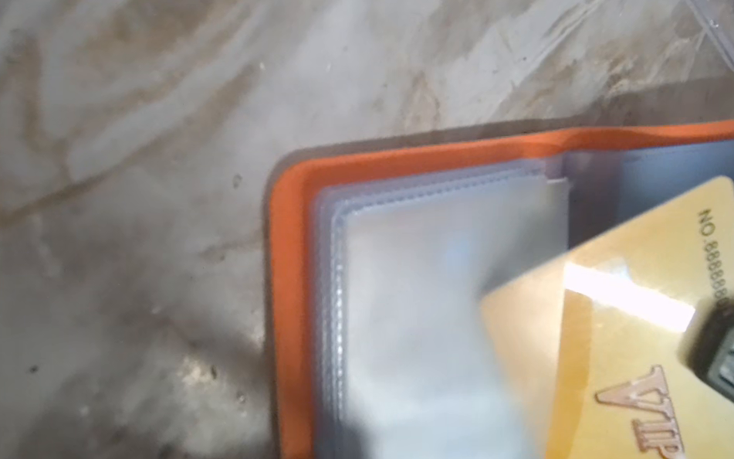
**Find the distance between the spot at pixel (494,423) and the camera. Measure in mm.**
Approx. 116 millimeters.

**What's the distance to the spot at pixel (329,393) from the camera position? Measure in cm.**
Approx. 9.4 centimeters.

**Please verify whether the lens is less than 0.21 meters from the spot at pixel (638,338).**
Yes.

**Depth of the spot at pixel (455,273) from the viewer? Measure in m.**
Approx. 0.102 meters.

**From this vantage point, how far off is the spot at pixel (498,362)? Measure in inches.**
Approx. 4.4 inches.

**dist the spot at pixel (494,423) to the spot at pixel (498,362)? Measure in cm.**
Approx. 1.3 centimeters.

